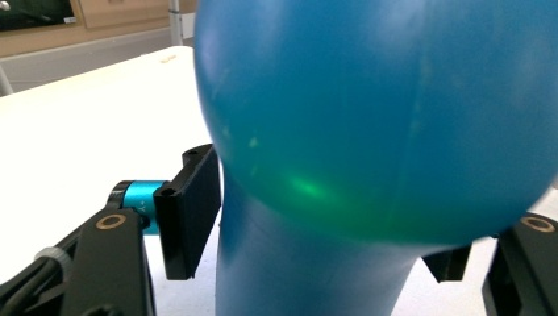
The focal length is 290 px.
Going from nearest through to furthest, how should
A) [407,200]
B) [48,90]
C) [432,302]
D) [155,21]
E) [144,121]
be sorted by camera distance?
[407,200]
[432,302]
[144,121]
[48,90]
[155,21]

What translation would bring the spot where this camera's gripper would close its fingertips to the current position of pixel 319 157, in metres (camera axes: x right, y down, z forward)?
(-0.003, -0.008, -0.068)

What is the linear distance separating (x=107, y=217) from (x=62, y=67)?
1975 mm

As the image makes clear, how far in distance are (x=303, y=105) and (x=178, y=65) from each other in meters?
0.437

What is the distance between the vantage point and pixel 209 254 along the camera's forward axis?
0.592 feet

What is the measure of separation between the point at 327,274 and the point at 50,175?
23.9 centimetres

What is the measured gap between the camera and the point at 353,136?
0.145 feet

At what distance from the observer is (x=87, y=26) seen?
1.587m

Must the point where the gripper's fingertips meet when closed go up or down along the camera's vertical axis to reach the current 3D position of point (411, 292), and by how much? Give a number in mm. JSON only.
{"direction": "down", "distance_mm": 77}

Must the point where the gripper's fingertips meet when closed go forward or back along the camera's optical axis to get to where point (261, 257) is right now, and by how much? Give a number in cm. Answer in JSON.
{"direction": "back", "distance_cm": 4.8}

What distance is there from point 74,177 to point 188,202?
0.196 meters

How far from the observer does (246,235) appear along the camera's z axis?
0.212 ft

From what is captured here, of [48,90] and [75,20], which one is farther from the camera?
[75,20]

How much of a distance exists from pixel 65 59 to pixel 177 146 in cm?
178.2

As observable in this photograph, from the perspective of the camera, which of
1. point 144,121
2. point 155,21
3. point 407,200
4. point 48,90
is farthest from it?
point 155,21

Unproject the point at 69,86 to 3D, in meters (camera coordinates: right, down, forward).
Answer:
(-0.260, -0.089, 0.350)

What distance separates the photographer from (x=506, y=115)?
4.4 cm

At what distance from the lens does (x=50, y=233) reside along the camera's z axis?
0.576 ft

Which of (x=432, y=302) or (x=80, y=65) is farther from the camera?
(x=80, y=65)

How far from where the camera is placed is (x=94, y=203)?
19.9cm

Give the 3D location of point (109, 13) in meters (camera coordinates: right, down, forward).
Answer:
(-0.962, -0.819, 1.609)

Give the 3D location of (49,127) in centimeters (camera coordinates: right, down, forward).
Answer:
(-21.3, -2.9, 26.2)

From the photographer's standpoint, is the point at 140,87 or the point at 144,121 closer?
the point at 144,121

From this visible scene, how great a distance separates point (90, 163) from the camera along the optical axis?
231mm

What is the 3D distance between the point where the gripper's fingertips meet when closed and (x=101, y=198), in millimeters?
165

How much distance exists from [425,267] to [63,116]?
34.3 centimetres

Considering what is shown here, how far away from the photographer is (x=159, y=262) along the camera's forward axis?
171 millimetres
